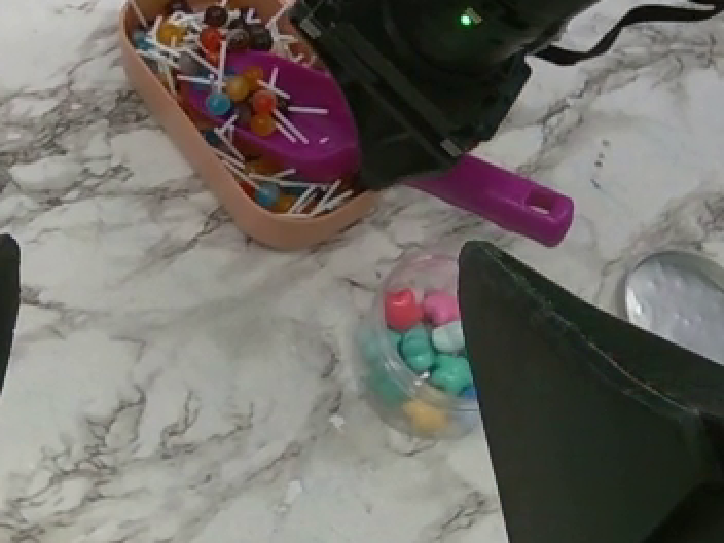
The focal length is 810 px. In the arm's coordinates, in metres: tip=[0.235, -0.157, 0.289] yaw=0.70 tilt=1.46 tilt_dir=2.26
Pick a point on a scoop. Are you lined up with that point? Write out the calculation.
Scoop: pixel (480, 188)
Spot straight below the gripper: (183, 523)
Error right in the image ≈ 0.131 m
Error up in the image ≈ 0.138 m
Image right, in the arm's axes = (cos(yaw), sin(yaw)) = (cos(0.70), sin(0.70)) = (0.765, 0.644)
Image up, in the arm's axes = (-sin(yaw), cos(yaw)) = (-0.644, 0.765)
Move = error right × image right + error up × image up = 0.131 × (0.765, 0.644) + 0.138 × (-0.644, 0.765) = (0.011, 0.190) m
New position = tip + move = (0.235, -0.157) + (0.011, 0.190) = (0.246, 0.033) m
Length of the move = √(0.011² + 0.190²) = 0.190 m
Lined up (within 0.02 m)? 0.190 ≥ 0.02, so no
